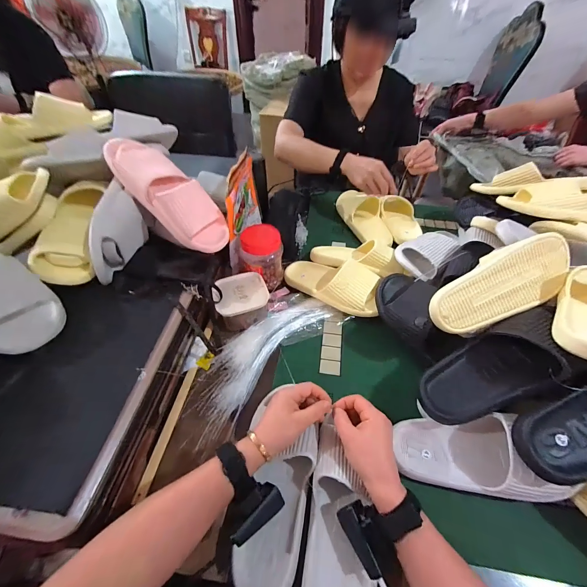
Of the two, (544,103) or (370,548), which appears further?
(544,103)

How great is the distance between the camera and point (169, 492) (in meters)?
0.32

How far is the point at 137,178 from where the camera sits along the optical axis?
0.52 metres

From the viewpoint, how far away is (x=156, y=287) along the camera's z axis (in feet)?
1.78

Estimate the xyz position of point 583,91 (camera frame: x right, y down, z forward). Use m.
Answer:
(1.088, -0.760, 1.045)

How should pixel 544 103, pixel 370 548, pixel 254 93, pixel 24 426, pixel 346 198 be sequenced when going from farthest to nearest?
pixel 254 93
pixel 544 103
pixel 346 198
pixel 24 426
pixel 370 548

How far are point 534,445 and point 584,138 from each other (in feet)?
4.45

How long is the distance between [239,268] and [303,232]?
0.684 feet

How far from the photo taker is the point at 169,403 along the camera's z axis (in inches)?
19.30

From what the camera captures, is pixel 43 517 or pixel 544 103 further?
pixel 544 103

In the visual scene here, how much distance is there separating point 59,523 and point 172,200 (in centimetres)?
47.1

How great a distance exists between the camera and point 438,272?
60.5 centimetres

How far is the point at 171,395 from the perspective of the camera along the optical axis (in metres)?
0.49

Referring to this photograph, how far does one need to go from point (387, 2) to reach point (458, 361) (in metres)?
0.95

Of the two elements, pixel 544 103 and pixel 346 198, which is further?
pixel 544 103

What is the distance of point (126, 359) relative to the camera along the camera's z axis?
477 mm

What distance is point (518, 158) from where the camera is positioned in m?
1.19

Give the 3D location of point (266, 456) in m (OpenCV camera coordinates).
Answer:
(-0.035, 0.211, 0.366)

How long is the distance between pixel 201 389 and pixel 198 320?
0.13m

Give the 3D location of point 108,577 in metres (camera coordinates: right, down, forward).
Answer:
(-0.176, 0.270, 0.271)

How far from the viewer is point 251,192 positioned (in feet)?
2.21

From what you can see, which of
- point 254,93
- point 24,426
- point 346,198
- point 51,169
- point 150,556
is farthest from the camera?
point 254,93

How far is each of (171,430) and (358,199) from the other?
74.4cm
